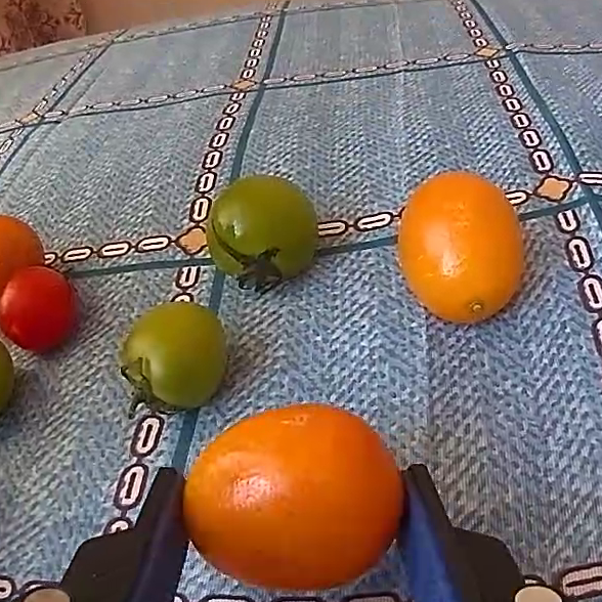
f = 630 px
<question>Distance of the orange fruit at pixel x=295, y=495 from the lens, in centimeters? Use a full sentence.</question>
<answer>The distance between the camera and the orange fruit at pixel x=295, y=495 comes out to 9.9 centimeters.</answer>
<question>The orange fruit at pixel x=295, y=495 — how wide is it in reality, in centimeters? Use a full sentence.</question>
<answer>To fit around the orange fruit at pixel x=295, y=495, the fingers should spread 3.8 centimeters.</answer>
